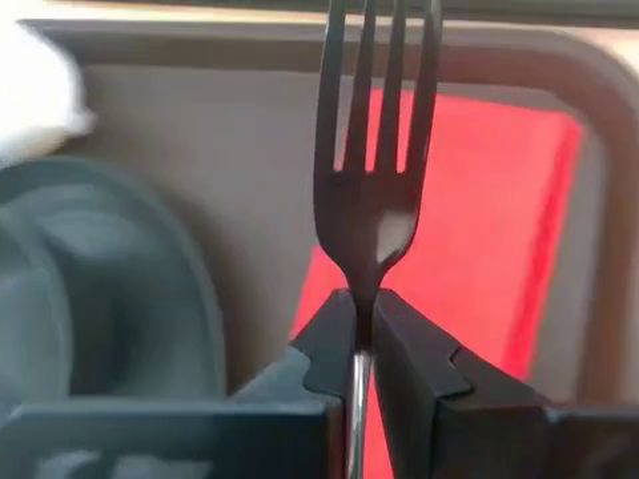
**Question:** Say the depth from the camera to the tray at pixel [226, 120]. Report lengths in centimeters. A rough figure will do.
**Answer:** 28 centimeters

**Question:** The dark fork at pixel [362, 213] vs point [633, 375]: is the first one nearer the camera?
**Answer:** Yes

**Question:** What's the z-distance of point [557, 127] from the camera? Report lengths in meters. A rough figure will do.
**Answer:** 0.22 meters

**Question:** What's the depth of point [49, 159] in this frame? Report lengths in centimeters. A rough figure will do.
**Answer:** 26 centimeters

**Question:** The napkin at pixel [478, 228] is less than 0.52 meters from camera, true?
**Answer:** Yes

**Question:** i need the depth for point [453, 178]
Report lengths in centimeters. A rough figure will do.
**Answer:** 23 centimeters

